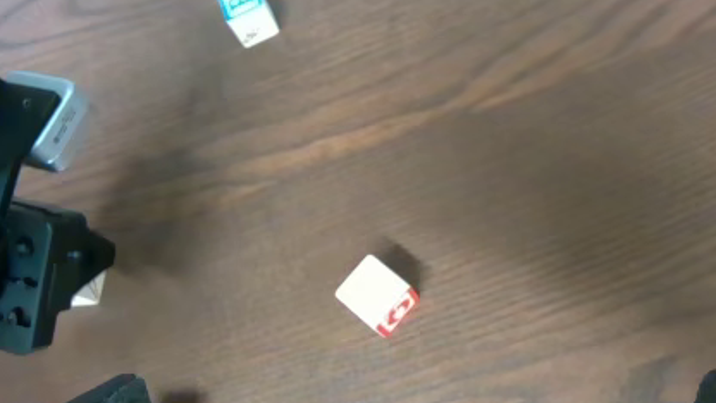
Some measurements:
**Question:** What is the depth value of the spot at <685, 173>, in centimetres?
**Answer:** 30.6 centimetres

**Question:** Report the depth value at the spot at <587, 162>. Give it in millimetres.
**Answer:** 326 millimetres

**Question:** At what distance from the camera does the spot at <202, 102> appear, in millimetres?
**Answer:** 430 millimetres

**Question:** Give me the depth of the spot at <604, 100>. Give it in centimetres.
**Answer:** 33.9 centimetres

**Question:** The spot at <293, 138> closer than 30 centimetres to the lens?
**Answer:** no

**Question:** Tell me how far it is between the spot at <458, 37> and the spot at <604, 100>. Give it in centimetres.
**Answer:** 11.2 centimetres

